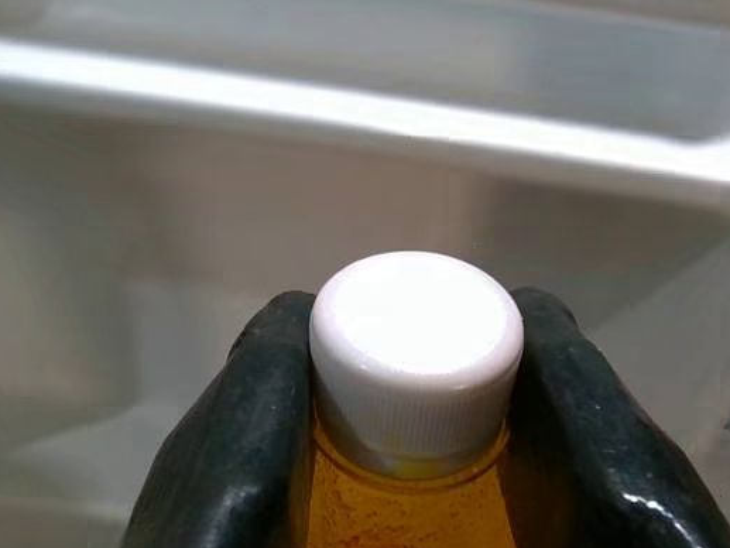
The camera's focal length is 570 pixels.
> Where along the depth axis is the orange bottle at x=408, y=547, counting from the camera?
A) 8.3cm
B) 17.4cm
A
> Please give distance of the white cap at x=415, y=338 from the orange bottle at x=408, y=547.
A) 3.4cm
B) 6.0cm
A
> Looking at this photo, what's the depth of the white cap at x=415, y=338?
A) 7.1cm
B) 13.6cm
A
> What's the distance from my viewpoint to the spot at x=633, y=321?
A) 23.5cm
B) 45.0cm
A
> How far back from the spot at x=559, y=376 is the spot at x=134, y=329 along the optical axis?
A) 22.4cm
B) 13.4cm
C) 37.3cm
A
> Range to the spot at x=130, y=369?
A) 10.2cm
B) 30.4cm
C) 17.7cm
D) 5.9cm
B
